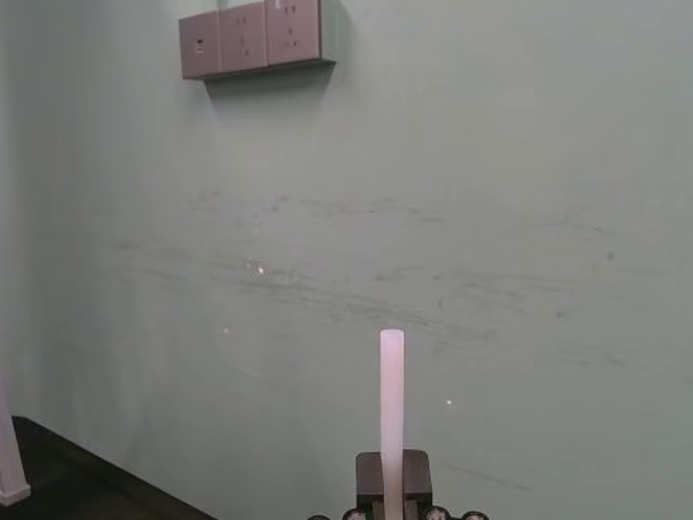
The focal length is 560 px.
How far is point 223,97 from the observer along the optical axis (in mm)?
851

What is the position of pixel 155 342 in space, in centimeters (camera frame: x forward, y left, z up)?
(104.5, 35.7, -15.4)

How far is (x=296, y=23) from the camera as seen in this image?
0.708m

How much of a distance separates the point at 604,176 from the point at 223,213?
561 mm

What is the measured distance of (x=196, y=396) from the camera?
0.998m

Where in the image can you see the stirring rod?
(391, 414)

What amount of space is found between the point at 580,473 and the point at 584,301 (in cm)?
19.9

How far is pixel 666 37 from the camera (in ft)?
1.679

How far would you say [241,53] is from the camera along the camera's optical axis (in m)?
0.769

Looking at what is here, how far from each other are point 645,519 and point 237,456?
25.04 inches

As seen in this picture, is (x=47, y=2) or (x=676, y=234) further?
(x=47, y=2)

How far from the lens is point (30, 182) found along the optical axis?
4.015 feet

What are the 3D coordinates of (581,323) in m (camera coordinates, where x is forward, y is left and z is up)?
(0.593, -0.253, -0.069)

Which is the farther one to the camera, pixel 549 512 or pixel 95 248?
pixel 95 248

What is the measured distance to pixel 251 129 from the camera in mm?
826

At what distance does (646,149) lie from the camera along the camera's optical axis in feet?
1.753

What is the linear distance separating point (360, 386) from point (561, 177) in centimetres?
38.8

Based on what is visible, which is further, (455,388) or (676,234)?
(455,388)
